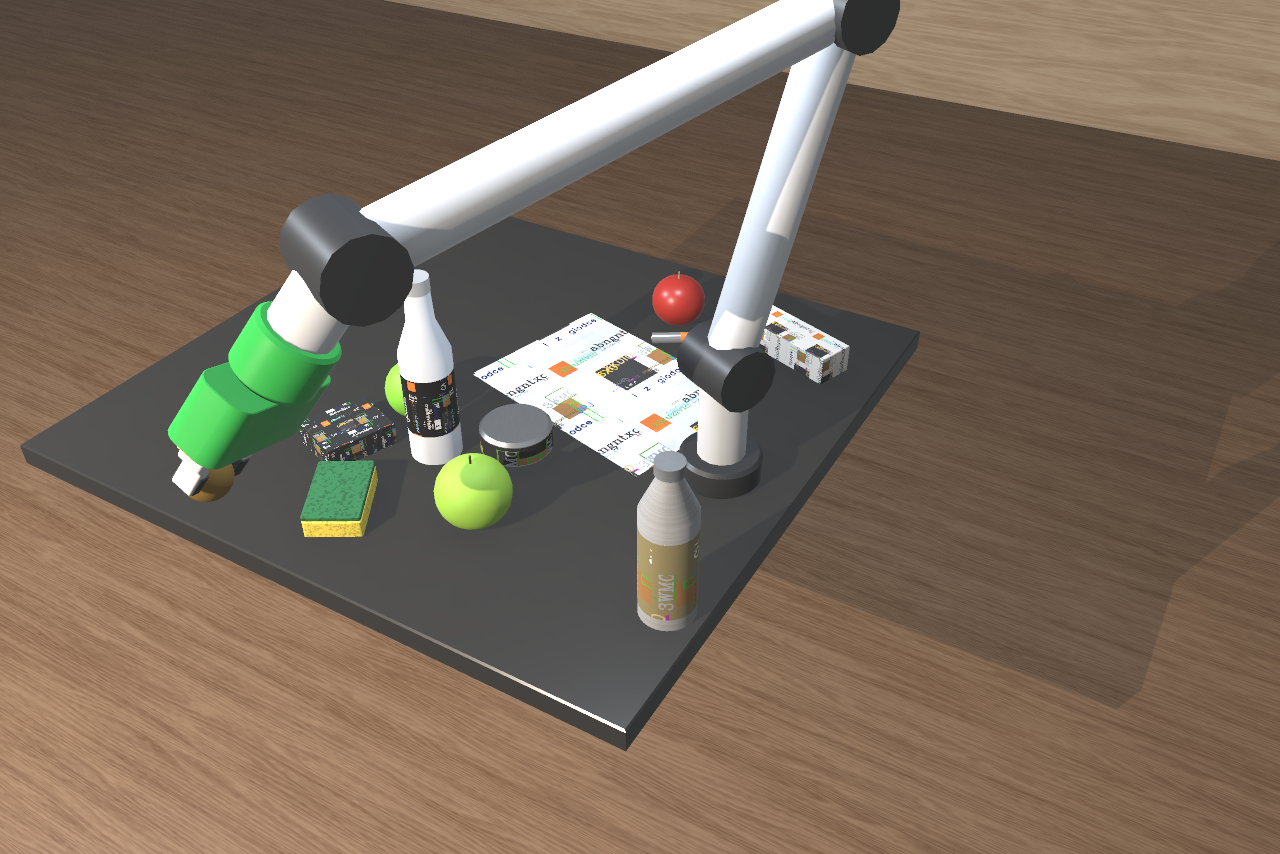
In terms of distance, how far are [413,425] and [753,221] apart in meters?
0.45

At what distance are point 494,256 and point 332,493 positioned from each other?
59.6cm

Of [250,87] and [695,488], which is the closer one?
[695,488]

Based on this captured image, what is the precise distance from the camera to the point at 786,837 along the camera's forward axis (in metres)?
1.73

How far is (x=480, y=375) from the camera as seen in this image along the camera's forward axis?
149.8 cm

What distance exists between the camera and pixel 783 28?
102.1 cm

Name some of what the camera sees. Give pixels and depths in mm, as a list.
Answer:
- sponge (339, 499): 1258 mm
- bottle (428, 380): 1282 mm

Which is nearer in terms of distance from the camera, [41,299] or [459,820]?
[459,820]

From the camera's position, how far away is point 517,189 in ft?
2.96

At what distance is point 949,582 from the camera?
2.16 meters

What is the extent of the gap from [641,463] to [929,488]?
1183 millimetres

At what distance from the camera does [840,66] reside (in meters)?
1.09

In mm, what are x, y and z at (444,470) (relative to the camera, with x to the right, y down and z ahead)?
(-206, 46, 1235)

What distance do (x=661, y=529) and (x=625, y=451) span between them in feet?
1.03

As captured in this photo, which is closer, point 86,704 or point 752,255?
point 752,255

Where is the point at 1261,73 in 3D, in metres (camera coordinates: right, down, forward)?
(1.881, -1.070, 3.548)

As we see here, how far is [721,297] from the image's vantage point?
3.968ft

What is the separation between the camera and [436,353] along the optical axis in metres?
1.27
